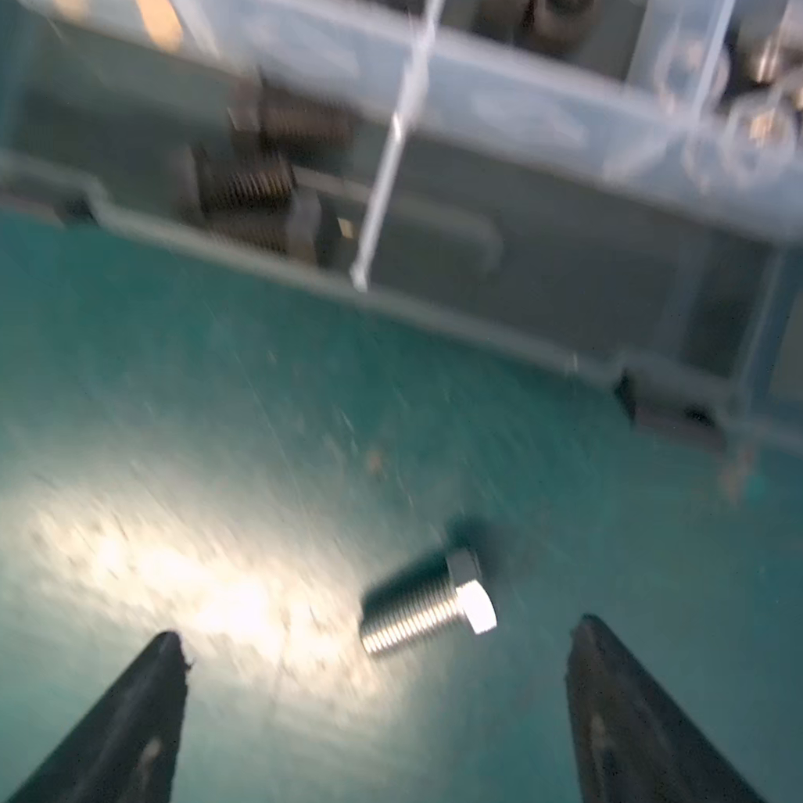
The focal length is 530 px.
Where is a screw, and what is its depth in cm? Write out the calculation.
Location: (444, 600)
Edge pixels: (359, 628), (482, 587)
Size in pixels = sqrt((482 - 359)**2 + (628 - 587)**2) = 130 px
True size ~ 4.7 cm
Depth = focal length * true size / size in pixels = 530 * 4.7 / 130 = 19.2 cm
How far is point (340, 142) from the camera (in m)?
0.19
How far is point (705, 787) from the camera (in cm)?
6.3
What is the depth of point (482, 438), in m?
0.20
